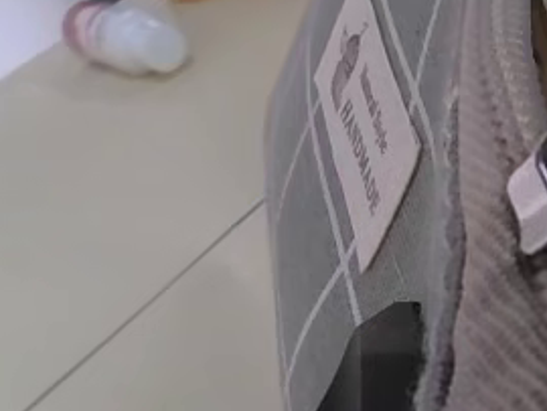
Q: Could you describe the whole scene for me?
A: A grey checked fabric item with a zipper and a pale tag fills the right side of the view, seen from very close up. To its left is a plain cream tiled surface crossed by a thin dark seam. In the upper left, an out-of-focus whitish bottle lies on its side.
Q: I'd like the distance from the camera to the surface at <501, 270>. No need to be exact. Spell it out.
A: Six centimetres
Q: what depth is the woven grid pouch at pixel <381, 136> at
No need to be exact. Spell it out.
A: Thirteen centimetres
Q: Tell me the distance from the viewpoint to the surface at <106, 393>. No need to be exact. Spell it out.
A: Twenty-five centimetres
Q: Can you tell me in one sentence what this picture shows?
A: It's a close-up of a grey fabric pouch with pale grid lines and a sewn-on tag, with a blurry white bottle lying on the tiled surface behind it.
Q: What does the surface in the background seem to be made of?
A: It looks like smooth, pale tiles.
